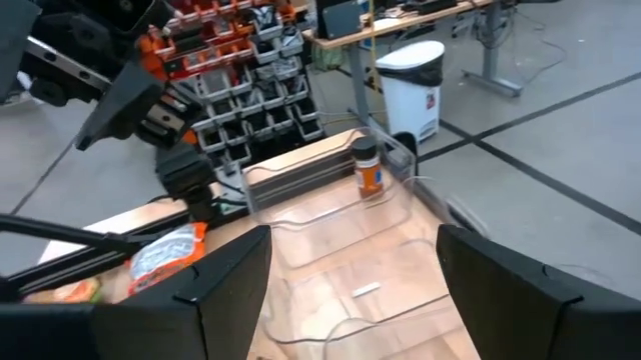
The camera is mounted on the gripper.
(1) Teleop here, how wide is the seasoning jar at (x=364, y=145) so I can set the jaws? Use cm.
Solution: Looks like 4.5 centimeters.
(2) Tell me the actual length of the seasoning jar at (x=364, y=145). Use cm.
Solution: Estimated 10.8 centimeters.
